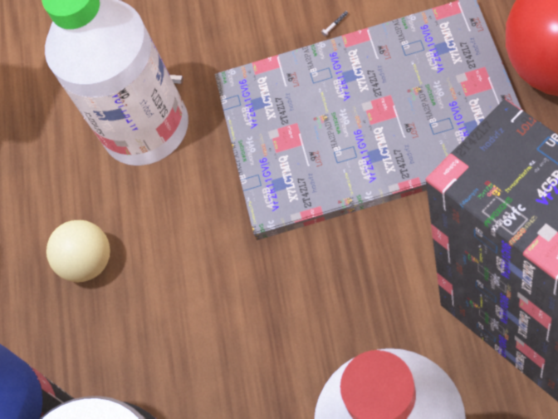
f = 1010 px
> Relative to the camera, is the point at (529, 154) farther off than the ball at (78, 251)? Return JSON.
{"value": false}
> Estimate how far from the lens the book at (359, 115) is. I need it in cm. Return JSON.
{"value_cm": 67.1}
> does the bottle at (115, 78) exceed 86 centimeters in distance from the camera
Return JSON.
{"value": false}
> I need the actual distance from the point at (328, 417) to the bottle at (115, 78), not the on-screen one. I need it in cm. Return JSON.
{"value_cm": 26.3}
